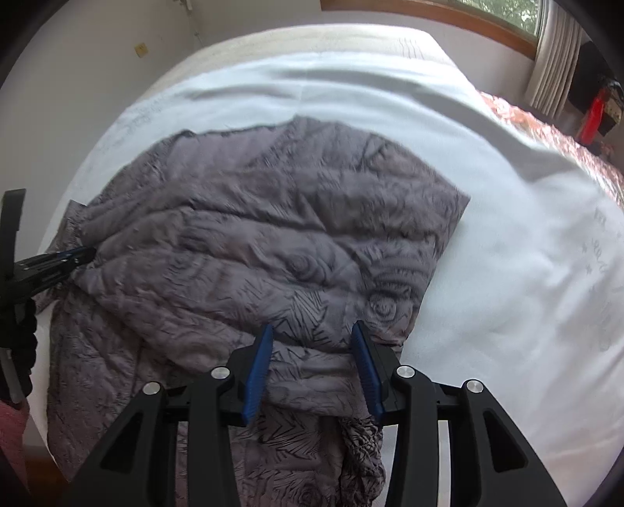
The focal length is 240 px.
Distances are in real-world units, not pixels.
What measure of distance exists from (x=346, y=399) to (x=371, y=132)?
220 mm

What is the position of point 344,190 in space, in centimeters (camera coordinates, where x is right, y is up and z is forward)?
(2.2, 5.0, 15.3)

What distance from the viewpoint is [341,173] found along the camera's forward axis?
0.540ft

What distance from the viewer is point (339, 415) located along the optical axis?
10.5 centimetres

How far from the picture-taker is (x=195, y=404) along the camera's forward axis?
0.058 m

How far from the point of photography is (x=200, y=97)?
1.068 feet

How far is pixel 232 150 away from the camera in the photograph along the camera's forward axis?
8.92 inches

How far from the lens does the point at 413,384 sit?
6.8 cm

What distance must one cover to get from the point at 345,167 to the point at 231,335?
0.501 feet

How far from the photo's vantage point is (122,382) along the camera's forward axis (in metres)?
0.137

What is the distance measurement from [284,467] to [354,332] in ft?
0.308

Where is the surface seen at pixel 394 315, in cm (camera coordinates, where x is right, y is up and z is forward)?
(4.7, -2.8, 12.8)

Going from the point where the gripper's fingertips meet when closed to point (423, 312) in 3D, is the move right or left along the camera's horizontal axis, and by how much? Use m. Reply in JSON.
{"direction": "right", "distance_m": 0.072}

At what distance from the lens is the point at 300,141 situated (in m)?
0.208

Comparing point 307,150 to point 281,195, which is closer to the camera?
point 281,195

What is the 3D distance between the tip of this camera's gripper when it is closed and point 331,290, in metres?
0.026

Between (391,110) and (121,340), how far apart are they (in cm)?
36.6

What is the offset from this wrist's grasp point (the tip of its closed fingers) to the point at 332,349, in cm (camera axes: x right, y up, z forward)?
(1.0, -0.8, -0.7)

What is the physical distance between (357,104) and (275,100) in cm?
11.0

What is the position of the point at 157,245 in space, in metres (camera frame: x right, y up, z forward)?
(-0.114, 0.015, 0.151)

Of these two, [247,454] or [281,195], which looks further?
[281,195]

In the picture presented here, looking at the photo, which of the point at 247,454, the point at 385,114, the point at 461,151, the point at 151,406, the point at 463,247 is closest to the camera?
the point at 151,406

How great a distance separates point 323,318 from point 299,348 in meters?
0.021

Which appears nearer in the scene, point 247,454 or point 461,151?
point 247,454

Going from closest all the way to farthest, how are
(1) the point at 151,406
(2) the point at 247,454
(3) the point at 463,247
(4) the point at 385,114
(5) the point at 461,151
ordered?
(1) the point at 151,406 < (2) the point at 247,454 < (3) the point at 463,247 < (5) the point at 461,151 < (4) the point at 385,114

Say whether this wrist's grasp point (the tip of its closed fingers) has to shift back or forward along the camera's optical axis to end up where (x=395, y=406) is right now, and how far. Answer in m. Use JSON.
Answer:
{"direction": "back", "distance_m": 0.065}

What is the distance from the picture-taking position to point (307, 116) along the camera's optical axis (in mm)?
237
